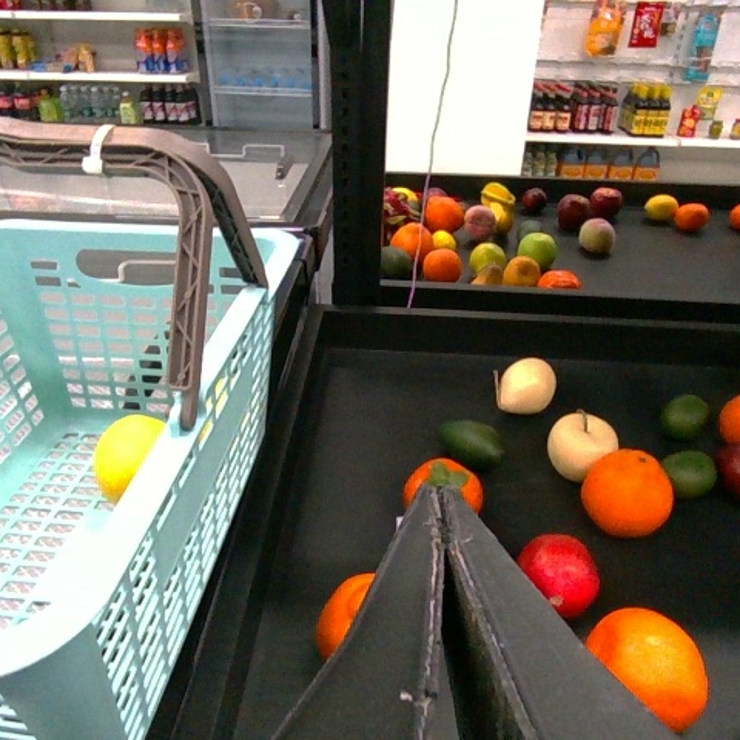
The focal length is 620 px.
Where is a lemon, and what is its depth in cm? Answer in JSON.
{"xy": [124, 446], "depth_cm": 46.3}
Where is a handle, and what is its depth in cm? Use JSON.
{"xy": [51, 147], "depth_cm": 28.6}
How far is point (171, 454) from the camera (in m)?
0.268
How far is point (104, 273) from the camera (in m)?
0.525
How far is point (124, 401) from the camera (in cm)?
59.1
